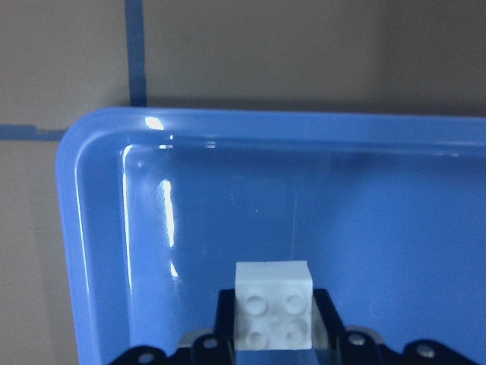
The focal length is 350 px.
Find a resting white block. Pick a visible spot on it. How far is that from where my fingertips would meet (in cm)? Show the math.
Where the fingertips would meet: at (272, 310), depth ~ 16.0 cm
Resting white block: at (274, 290), depth ~ 14.3 cm
Forward = object depth - fingertip depth = 14.3 - 16.0 = -1.7 cm
Right of the fingertips ~ 0.0 cm
Down from the fingertips ~ -1.4 cm
Distance = sqrt(forward**2 + right**2 + down**2) = sqrt((-1.7)**2 + 0.0**2 + (-1.4)**2) = 2.2 cm
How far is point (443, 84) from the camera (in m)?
0.198
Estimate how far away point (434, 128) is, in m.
0.174
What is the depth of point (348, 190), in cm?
21.7
